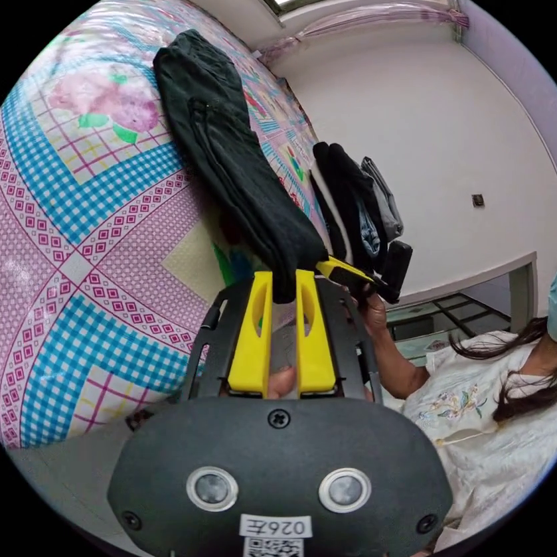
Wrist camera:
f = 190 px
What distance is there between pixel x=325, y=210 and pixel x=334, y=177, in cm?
About 12.8 cm, straight-line.

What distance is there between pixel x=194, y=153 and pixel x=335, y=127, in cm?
About 140.5 cm, straight-line.

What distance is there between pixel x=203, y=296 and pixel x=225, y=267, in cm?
About 4.7 cm, straight-line.

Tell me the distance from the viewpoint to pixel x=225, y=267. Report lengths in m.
Roughly 0.215 m.

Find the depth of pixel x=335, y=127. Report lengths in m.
Maybe 1.049 m.

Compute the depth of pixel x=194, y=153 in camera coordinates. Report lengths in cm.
Roughly 15.7 cm from the viewpoint.

